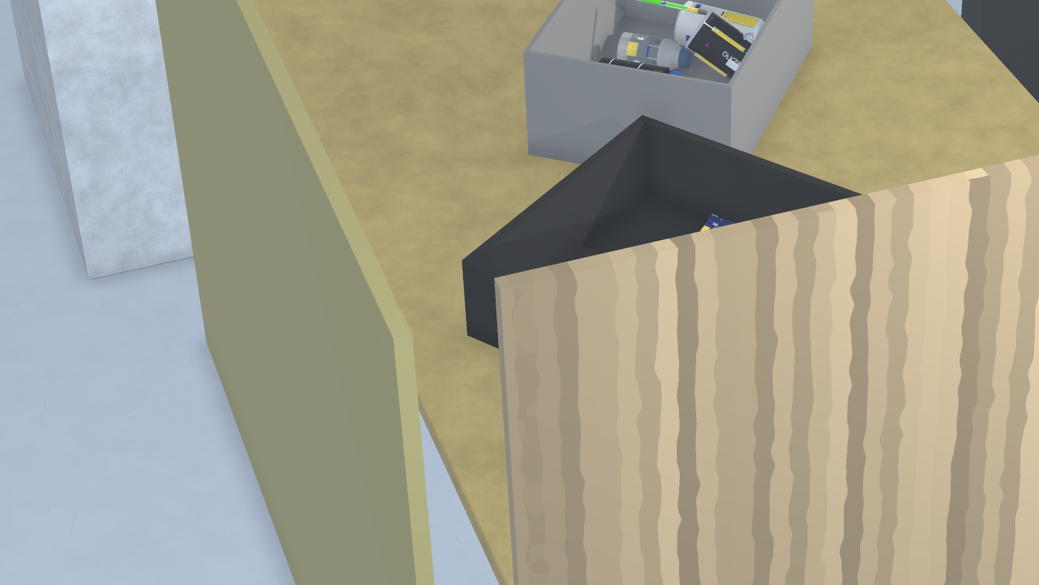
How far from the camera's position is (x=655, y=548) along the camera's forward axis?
9.554 ft

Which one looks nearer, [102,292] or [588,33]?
[588,33]

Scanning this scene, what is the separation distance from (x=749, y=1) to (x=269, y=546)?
1111 mm

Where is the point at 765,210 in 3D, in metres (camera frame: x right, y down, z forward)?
(0.328, -0.109, 3.487)

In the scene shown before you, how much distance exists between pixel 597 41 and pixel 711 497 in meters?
1.165

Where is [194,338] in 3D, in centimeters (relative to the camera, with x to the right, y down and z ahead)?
(-55.6, 7.9, 446.8)

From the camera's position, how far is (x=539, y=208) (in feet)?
11.133

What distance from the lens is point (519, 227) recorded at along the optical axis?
11.056 ft

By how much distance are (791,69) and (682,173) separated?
1.168ft

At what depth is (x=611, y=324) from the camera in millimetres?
2707

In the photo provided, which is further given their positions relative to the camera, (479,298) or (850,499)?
(479,298)

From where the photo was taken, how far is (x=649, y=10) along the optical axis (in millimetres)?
3969

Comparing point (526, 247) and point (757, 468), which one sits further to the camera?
point (526, 247)

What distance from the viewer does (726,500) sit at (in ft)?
9.527

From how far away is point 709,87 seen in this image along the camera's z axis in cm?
352.3

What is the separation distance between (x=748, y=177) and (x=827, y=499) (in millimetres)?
651

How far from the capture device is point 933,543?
119.98 inches
